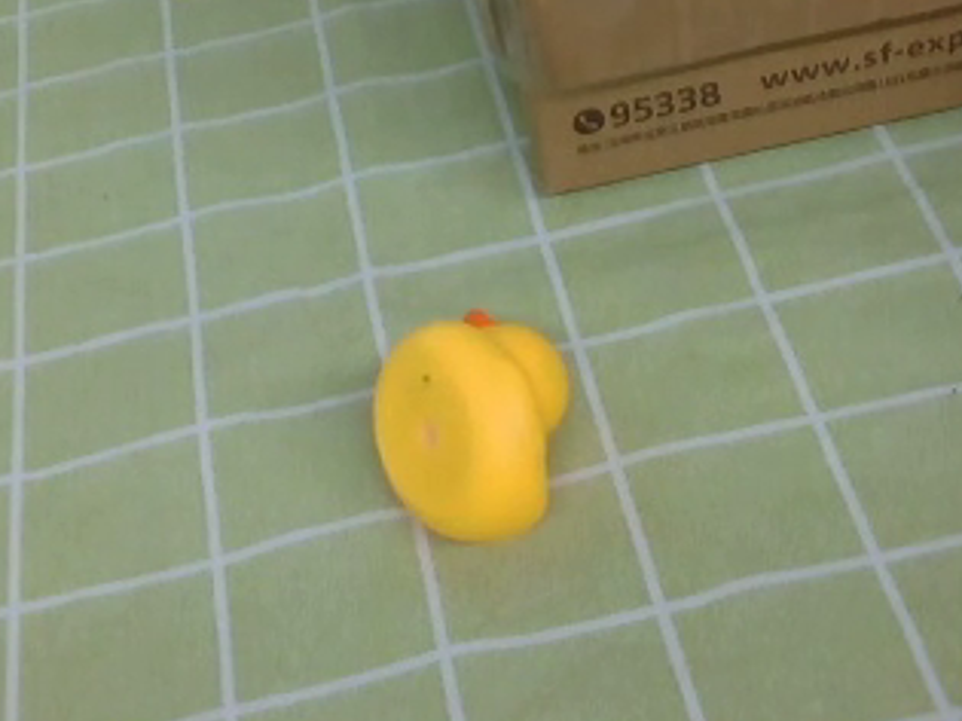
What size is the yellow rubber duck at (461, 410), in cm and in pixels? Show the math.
Physical size ≈ 4.9 cm
Edge pixels: (461, 322), (461, 539)
Apparent size = 539 - 322 = 217 px
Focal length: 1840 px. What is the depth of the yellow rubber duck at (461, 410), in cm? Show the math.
Depth = focal length * physical size / apparent size = 1840 * 4.9 / 217 = 41.5 cm
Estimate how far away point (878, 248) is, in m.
0.466
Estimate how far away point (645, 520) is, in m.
0.416
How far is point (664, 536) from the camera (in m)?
0.412
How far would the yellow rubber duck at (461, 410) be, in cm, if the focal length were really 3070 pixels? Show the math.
Depth = focal length * physical size / apparent size = 3070 * 4.9 / 217 = 69.3 cm
